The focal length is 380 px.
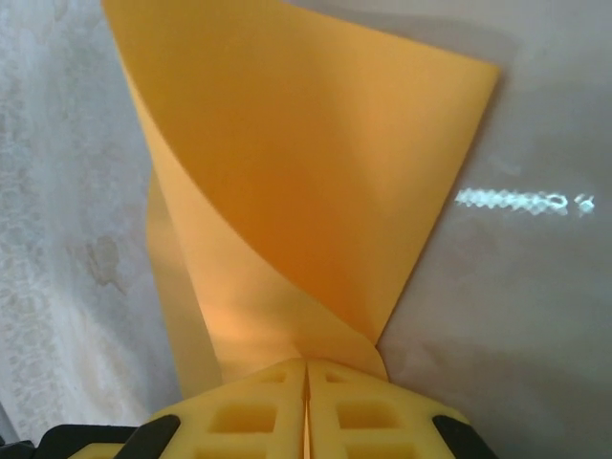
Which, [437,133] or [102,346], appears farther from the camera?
[102,346]

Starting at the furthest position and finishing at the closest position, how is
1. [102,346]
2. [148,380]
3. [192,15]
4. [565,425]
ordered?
[102,346]
[148,380]
[192,15]
[565,425]

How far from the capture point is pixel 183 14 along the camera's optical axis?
83 mm

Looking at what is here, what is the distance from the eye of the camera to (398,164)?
0.071m

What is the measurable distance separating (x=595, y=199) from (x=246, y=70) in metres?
0.069

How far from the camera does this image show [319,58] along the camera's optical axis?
76 mm

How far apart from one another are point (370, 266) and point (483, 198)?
0.086 ft

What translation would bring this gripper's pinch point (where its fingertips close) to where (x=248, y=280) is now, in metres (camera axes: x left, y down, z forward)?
(0.015, -0.024, 0.000)

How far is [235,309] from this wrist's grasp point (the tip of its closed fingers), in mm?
25

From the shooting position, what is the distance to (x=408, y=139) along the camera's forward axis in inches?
2.69

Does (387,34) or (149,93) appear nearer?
(387,34)

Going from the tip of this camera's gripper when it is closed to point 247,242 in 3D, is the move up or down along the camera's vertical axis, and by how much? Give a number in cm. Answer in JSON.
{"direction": "up", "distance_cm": 3.3}

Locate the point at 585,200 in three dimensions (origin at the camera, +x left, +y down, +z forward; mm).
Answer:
(-40, -5, 53)

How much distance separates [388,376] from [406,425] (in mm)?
19

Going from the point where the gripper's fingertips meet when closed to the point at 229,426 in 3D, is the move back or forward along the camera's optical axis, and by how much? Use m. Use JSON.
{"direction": "back", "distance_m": 0.024}

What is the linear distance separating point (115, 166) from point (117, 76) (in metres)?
0.035

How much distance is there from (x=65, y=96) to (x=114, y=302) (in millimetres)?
102

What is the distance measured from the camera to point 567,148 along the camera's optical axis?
5.3 centimetres

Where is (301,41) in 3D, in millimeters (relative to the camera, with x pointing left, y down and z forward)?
(1, -40, 77)

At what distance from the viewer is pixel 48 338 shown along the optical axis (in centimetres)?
27.4

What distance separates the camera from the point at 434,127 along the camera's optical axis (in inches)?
2.56

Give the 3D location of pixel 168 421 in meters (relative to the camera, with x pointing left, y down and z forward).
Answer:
(0.023, 0.031, 0.062)

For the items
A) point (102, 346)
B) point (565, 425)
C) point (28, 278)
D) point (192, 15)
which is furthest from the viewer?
point (28, 278)

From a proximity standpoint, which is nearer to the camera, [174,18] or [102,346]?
[174,18]

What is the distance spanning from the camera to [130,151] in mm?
143

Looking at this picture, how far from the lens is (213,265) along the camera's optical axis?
0.097 meters
